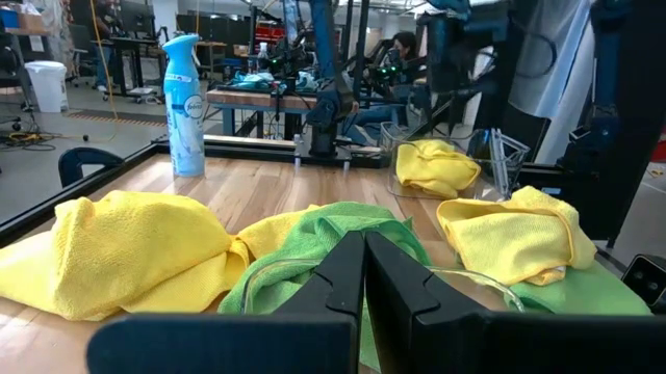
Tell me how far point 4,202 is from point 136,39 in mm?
2794

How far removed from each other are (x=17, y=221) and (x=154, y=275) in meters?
0.243

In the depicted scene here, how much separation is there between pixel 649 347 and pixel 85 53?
5659 mm

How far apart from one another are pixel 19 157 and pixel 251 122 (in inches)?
101.62

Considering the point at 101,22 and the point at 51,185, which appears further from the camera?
the point at 101,22

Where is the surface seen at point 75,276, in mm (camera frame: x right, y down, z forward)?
(-212, 71, 272)

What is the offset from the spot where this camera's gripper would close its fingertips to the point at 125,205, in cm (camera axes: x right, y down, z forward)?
(-21.0, -0.4, 20.8)

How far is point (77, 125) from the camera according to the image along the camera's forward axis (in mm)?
3785

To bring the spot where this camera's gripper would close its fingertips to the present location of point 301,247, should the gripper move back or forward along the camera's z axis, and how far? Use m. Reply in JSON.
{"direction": "forward", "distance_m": 0.253}

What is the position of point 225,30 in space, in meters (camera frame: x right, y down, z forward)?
(-1.331, -1.924, 4.041)

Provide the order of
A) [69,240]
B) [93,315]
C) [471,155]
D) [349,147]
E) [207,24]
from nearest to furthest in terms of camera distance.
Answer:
[69,240]
[93,315]
[471,155]
[349,147]
[207,24]

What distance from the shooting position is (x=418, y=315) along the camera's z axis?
6.0 centimetres

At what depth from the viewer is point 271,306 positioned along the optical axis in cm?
29.9

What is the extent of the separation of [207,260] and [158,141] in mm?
497

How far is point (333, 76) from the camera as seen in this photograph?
698mm

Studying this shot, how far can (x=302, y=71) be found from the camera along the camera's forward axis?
1.843 m

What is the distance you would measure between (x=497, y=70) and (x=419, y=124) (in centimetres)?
19.5

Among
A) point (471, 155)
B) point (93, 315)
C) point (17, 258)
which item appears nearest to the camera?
point (93, 315)

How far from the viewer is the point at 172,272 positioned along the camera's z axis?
0.336 meters

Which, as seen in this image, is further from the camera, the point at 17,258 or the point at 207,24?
the point at 207,24

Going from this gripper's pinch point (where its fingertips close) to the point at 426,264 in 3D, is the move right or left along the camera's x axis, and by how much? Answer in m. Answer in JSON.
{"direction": "right", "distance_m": 0.094}

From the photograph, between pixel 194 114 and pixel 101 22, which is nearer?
pixel 194 114

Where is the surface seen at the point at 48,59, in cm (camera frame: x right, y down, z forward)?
(-346.0, -157.0, 401.6)

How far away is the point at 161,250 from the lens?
333 millimetres

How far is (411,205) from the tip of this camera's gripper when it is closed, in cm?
50.0

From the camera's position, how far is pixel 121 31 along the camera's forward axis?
166.07 inches

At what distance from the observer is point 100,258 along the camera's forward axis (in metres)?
0.281
